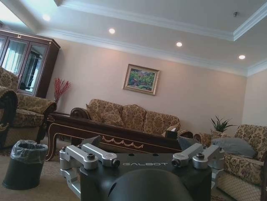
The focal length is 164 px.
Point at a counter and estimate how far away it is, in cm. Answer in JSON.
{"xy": [112, 136], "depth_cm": 180.6}
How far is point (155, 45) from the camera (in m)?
4.006
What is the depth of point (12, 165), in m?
1.090
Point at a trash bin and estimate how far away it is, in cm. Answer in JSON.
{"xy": [24, 163], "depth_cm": 109.4}
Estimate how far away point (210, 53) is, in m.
3.782
